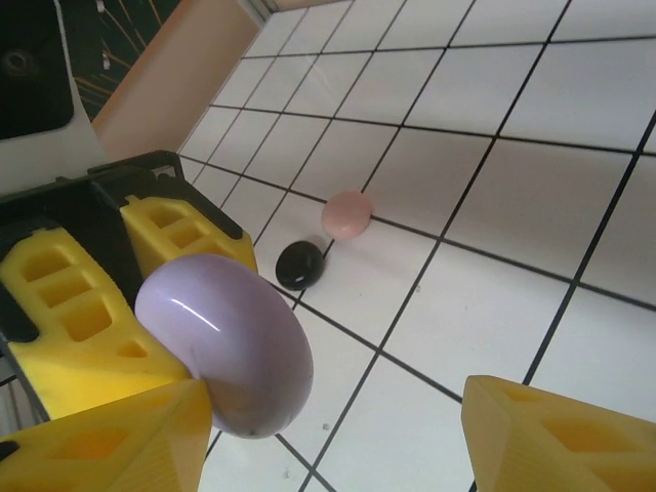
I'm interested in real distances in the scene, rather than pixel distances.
- Euclidean distance the point at column 446, row 104 to the point at column 472, row 215: 13.0 cm
- Euclidean distance the point at column 523, row 145 to the point at column 202, row 89: 58.7 cm
- Euclidean distance the point at column 208, row 330 to the point at column 79, row 416: 2.7 cm
- distance camera to the point at column 23, row 137: 11.9 cm
- the point at column 472, row 215 camera range: 31.6 cm
